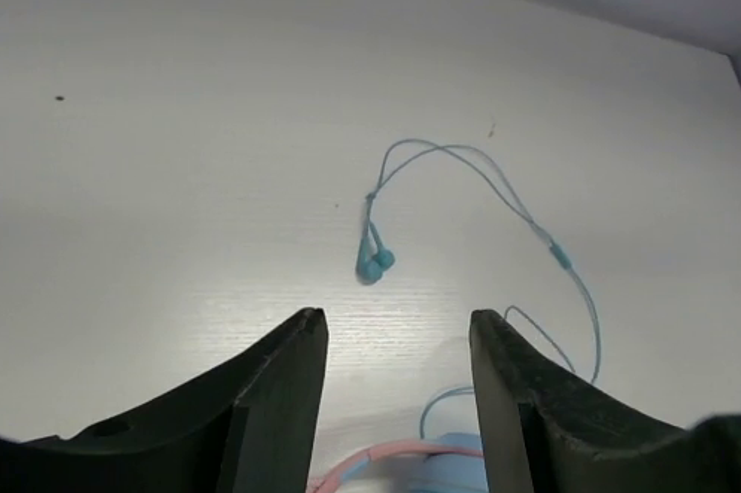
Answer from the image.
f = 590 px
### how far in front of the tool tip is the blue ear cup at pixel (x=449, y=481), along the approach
3.5 cm.

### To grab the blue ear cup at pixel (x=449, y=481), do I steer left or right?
Right.

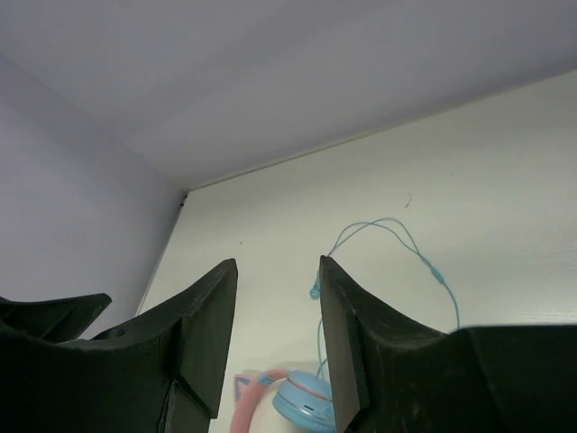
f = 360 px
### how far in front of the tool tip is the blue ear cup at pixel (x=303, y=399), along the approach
2.4 cm.

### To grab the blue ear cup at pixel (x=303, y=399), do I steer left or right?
Right.

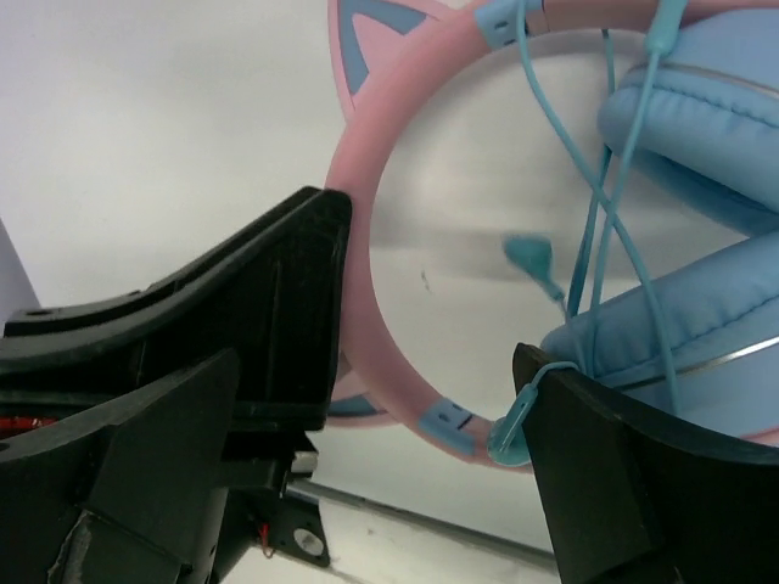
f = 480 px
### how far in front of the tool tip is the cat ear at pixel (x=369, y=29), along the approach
10.4 cm.

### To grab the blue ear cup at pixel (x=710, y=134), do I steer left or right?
Right.

